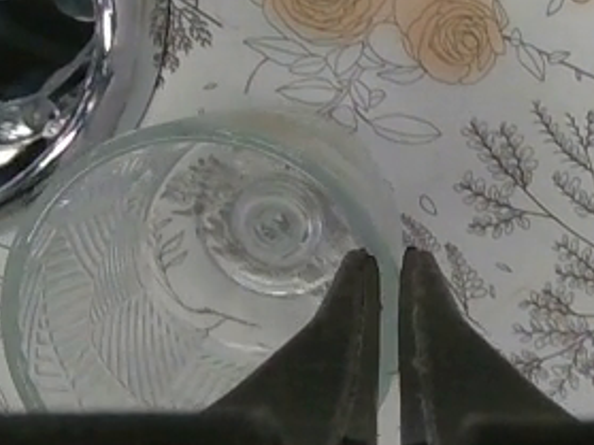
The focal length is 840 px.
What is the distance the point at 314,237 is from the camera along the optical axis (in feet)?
0.71

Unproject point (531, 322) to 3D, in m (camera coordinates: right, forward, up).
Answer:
(0.071, 0.248, -0.030)

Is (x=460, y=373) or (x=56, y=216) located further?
(x=56, y=216)

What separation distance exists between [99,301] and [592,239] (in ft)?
0.46

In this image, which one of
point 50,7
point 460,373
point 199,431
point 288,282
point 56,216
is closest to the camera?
point 199,431

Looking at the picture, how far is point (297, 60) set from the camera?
0.814 ft

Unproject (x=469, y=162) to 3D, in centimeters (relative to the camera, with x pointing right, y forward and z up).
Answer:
(5.1, 24.4, 1.8)

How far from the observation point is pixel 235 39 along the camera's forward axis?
0.25 meters

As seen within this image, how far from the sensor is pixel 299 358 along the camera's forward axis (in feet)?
0.32

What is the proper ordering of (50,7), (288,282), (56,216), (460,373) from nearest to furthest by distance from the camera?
(460,373)
(56,216)
(288,282)
(50,7)

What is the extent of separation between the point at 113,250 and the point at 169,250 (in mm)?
14

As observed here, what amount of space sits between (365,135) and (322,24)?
0.04 metres

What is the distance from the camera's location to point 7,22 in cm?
24.2

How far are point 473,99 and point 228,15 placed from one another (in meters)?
0.08

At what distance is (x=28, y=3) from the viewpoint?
240 mm

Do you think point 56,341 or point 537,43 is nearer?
point 56,341

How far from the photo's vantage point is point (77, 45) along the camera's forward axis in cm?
24.0

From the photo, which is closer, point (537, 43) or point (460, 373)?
point (460, 373)

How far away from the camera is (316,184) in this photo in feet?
0.69

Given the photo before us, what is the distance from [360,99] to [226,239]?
63 mm

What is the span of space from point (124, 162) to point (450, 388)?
123 mm

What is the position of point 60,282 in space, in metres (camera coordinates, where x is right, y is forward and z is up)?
(-0.051, 0.191, -0.013)

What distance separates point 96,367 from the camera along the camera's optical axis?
0.19 meters
